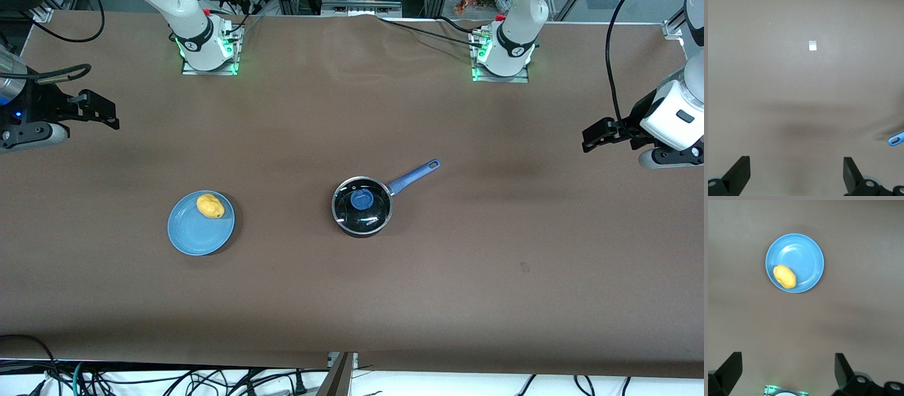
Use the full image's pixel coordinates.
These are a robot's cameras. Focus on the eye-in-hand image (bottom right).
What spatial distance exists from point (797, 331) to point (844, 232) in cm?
40.1

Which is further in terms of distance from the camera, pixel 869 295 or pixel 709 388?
pixel 869 295

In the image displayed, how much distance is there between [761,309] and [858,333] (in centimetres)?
39.6

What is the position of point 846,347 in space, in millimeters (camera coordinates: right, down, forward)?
(162, 203, 647)

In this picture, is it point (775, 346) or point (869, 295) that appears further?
point (775, 346)

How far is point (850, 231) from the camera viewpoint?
1.771 feet

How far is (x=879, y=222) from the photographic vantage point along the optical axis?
53.4 centimetres

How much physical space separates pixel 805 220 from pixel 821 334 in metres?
0.423

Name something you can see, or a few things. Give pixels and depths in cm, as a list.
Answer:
- plate [803, 257]: 55.5 cm
- potato [785, 277]: 51.4 cm

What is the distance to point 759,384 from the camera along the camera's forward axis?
69.1 centimetres

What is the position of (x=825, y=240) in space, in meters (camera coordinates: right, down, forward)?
(0.067, -0.198, 0.547)

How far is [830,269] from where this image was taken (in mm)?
571

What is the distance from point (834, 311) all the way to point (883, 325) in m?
0.201

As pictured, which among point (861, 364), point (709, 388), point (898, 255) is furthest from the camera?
point (861, 364)

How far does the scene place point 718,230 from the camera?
53.6cm

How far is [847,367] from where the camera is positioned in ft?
0.397

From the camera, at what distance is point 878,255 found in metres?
0.560

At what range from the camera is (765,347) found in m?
0.647
